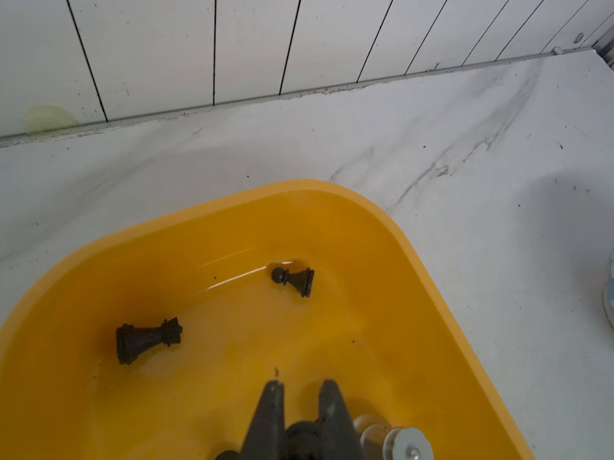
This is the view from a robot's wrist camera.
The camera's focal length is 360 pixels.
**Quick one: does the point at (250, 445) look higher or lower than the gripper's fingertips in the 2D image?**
The point at (250, 445) is lower in the 2D image.

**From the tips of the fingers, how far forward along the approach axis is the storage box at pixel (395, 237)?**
7 centimeters along the approach axis.

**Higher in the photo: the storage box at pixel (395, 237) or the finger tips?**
In the photo, the storage box at pixel (395, 237) appears higher than the finger tips.

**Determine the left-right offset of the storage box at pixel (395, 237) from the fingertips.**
That's 5 centimeters to the right.

